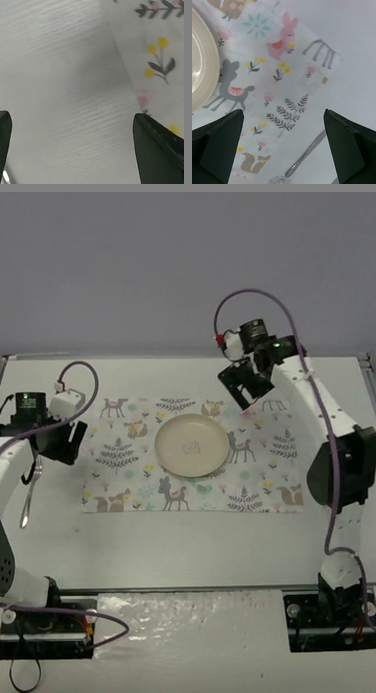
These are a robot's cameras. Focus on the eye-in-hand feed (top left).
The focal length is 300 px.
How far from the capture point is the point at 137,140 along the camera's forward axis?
143 millimetres

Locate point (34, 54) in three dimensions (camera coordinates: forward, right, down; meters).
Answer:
(0.235, -0.046, -0.030)

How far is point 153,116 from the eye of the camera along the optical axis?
241 mm

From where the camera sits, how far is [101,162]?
256 millimetres

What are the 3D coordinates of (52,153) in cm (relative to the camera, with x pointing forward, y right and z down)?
(25.7, -3.4, 5.3)

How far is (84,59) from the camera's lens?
23.4cm

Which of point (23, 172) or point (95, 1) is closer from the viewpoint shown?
point (95, 1)

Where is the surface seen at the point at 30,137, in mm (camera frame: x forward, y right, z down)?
(255, -53, 38)

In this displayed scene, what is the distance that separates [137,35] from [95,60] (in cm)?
3.8

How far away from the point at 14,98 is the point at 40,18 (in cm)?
6.9

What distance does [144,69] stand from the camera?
232 millimetres

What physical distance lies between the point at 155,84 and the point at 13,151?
0.134 metres

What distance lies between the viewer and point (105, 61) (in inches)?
9.16

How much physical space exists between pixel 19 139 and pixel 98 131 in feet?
0.224

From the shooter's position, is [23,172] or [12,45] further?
[23,172]

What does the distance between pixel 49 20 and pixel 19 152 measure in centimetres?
11.6

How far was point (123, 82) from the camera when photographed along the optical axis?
23.6 centimetres

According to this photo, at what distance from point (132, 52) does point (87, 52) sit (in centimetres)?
3.5

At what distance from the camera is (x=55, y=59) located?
23.5 centimetres

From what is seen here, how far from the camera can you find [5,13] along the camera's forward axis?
0.228 meters

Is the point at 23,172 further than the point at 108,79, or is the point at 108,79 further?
the point at 23,172
